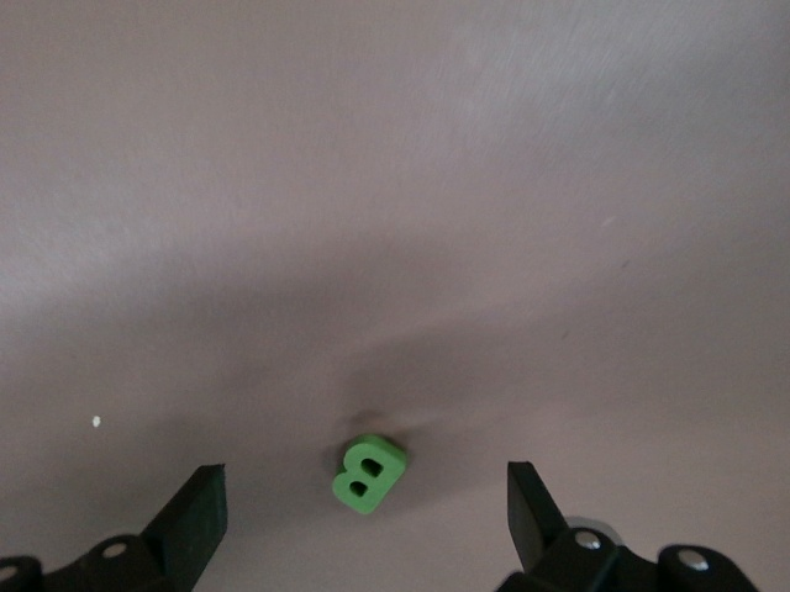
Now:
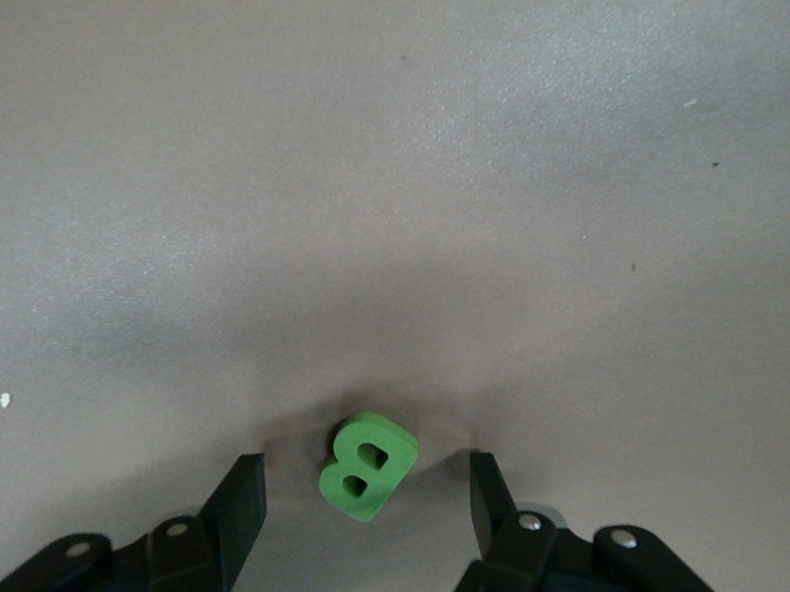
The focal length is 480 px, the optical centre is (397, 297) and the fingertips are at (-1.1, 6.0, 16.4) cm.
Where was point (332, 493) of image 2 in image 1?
[342, 494]
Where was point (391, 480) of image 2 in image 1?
[386, 484]
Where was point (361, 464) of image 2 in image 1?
[363, 473]
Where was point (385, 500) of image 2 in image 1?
[381, 498]
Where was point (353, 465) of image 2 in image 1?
[357, 474]
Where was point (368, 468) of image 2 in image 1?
[368, 476]
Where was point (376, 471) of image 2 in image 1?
[374, 478]
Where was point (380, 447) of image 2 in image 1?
[378, 461]
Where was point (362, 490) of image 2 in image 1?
[363, 491]
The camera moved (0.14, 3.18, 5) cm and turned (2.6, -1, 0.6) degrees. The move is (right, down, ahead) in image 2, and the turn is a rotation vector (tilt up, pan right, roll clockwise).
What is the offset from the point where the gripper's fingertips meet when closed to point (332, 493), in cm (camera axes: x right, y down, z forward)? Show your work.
In image 1: (342, 494)
Lens distortion: small
Corrected for the turn = (342, 494) rotated by (-2.6, 1, -0.6) degrees = (352, 520)
Parallax in y = 520 − 493 = 27 px
Pixels from centre = 520 − 297 = 223 px
Depth = (focal length × move down − pixels from centre × move ahead) / parallax = (480 × 3.18 − 223 × 5) / 27 = (1526.4 − 1115) / 27 = 411.4 / 27 = 15.2 cm
Right of the camera = (x − centre x) × depth / focal length = (332 − 397) × 15.2 / 480 = -2.1 cm
Down from the camera = (y − centre y) × depth / focal length = (493 − 297) × 15.2 / 480 = 6.2 cm
From the fingertips = (right, down, depth) − fingertips = (-2.1, 6.2, 15.2) − (-1.1, 6.0, 16.4) = (-1.0, 0.2, -1.2) cm
Would closing now pinch that exact spot? yes
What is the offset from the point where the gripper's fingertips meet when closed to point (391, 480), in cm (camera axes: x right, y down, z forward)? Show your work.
In image 1: (386, 484)
Lens distortion: small
Corrected for the turn = (386, 484) rotated by (-2.6, 1, -0.6) degrees = (396, 510)
Parallax in y = 510 − 480 = 30 px
Pixels from centre = 510 − 297 = 213 px
Depth = (focal length × move down − pixels from centre × move ahead) / parallax = (480 × 3.18 − 213 × 5) / 30 = (1526.4 − 1065) / 30 = 461.4 / 30 = 15.4 cm
Right of the camera = (x − centre x) × depth / focal length = (391 − 397) × 15.4 / 480 = -0.2 cm
Down from the camera = (y − centre y) × depth / focal length = (480 − 297) × 15.4 / 480 = 5.9 cm
From the fingertips = (right, down, depth) − fingertips = (-0.2, 5.9, 15.4) − (-1.1, 6.0, 16.4) = (0.9, -0.1, -1.0) cm
Would closing now pinch that exact spot? yes
